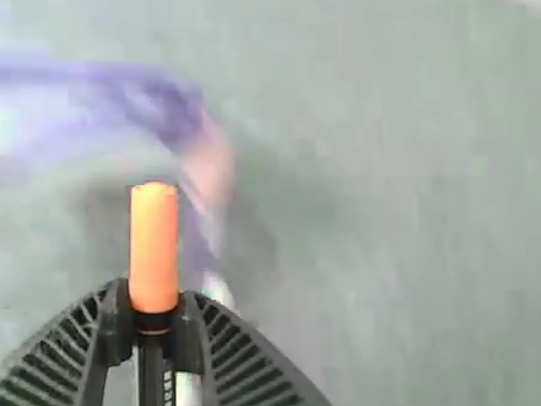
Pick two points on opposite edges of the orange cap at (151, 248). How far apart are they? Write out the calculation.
Actual size ≈ 1.1 cm
Endpoints: (130, 248), (176, 248)
Size in pixels = 176 - 130 = 46 px
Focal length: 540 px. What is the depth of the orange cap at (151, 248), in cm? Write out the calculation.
Distance = focal length × actual size / size in pixels = 540 × 1.1 / 46 = 12.9 cm
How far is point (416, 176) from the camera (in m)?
0.382
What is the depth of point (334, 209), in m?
0.376
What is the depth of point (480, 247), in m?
0.355
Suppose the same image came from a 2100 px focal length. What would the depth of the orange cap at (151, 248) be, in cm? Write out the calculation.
Distance = focal length × actual size / size in pixels = 2100 × 1.1 / 46 = 50.2 cm
